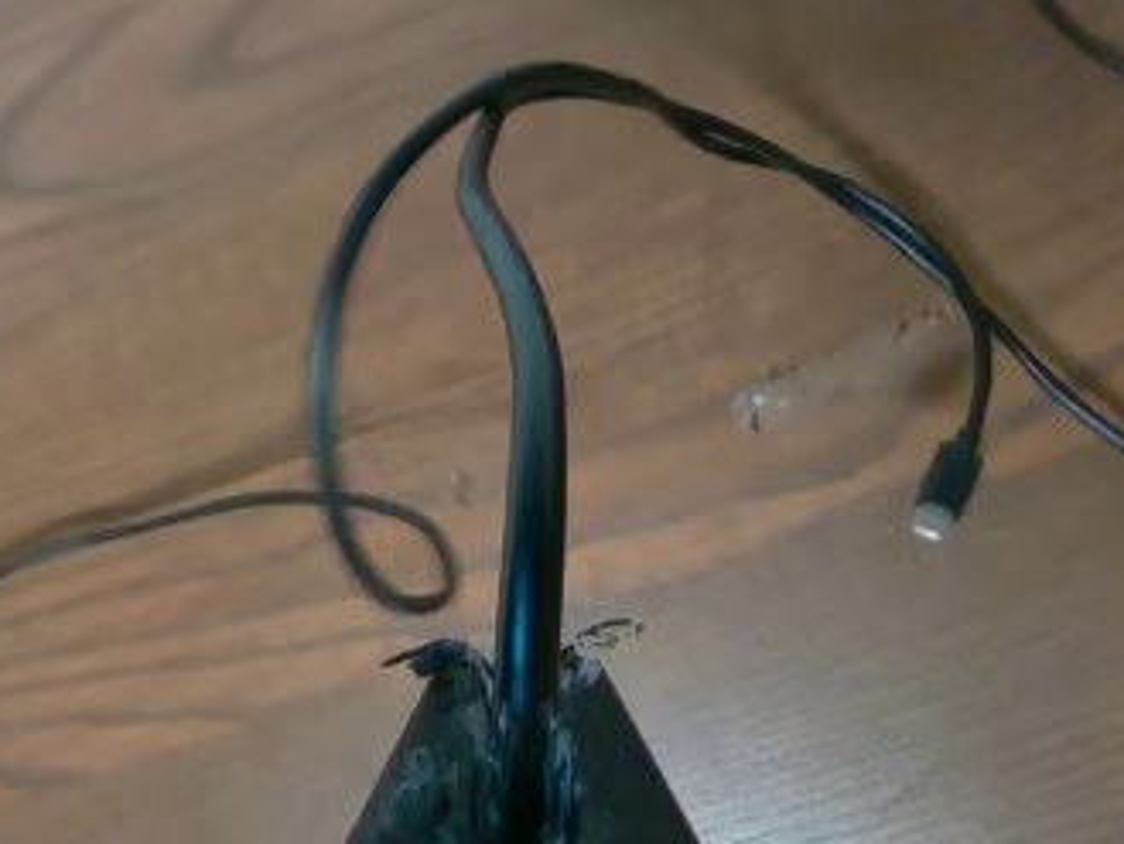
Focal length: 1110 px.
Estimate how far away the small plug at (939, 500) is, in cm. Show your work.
Physical size ≈ 3.5 cm
Edges: (921, 538), (971, 437)
Size in the image = √((971 - 921)² + (538 - 437)²) = 113 px
Distance = focal length · physical size / size in the image = 1110 · 3.5 / 113 = 34.4 cm
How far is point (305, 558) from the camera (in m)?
0.398
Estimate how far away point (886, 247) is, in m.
0.358
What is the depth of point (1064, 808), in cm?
32.0
